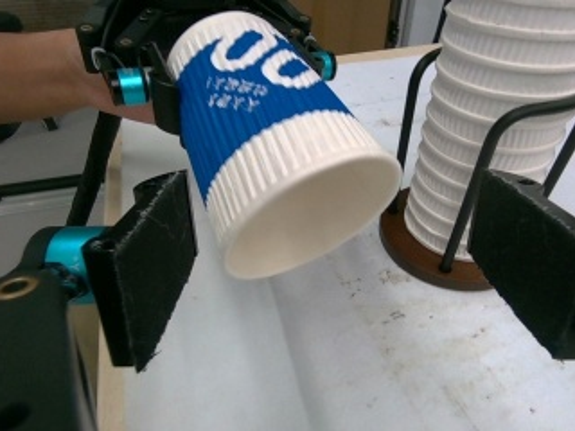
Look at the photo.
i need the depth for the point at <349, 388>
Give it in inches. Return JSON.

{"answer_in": 8.2}

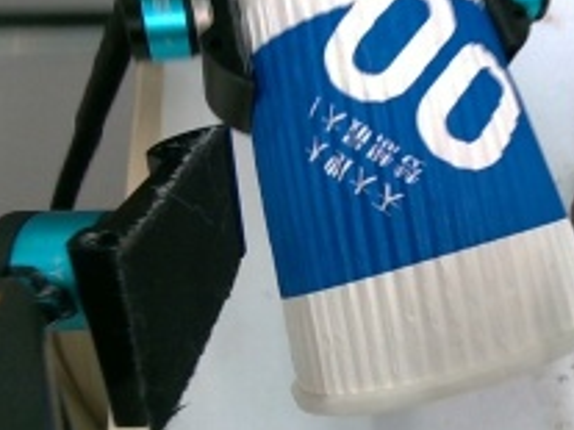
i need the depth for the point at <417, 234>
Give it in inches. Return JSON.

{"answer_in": 4.2}

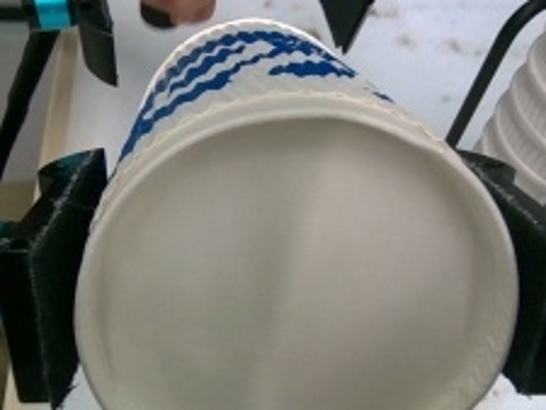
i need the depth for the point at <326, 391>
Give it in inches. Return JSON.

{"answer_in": 3.3}

